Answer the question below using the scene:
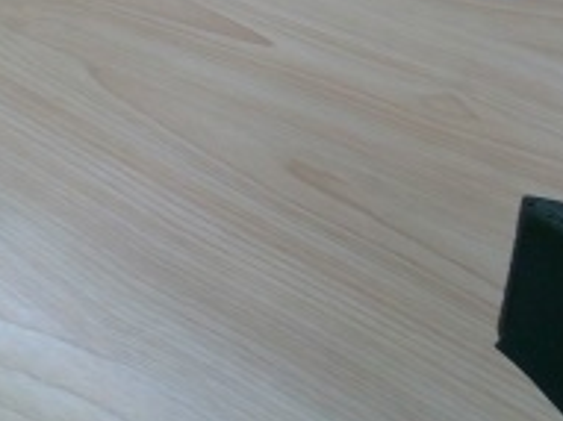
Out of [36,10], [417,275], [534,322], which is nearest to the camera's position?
[534,322]

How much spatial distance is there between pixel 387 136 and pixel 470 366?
0.087 m

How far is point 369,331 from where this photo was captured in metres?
0.202

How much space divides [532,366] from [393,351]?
10.4cm

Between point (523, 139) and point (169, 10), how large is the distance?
15.1 centimetres

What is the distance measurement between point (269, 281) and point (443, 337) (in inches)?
2.12

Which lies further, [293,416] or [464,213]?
[464,213]

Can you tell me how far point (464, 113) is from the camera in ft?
0.839

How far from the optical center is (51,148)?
0.740ft

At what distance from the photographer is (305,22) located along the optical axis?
0.277 m

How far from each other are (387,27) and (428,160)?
71mm

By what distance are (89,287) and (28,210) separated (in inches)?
1.49

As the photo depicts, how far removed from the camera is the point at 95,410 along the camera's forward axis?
178 millimetres

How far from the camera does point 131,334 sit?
19.1cm

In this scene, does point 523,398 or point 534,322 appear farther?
point 523,398

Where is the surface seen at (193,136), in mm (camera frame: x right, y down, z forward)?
(-33, -27, 235)

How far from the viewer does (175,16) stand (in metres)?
0.271

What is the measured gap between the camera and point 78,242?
20.6 cm

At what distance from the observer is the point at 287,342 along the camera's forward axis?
196 millimetres

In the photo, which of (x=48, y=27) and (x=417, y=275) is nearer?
(x=417, y=275)

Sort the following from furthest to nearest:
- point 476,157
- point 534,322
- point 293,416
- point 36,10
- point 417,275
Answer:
point 36,10
point 476,157
point 417,275
point 293,416
point 534,322

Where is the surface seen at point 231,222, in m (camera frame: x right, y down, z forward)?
(-0.017, 0.004, 0.217)

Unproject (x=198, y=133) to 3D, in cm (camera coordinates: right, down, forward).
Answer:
(-3.1, -2.9, 23.7)
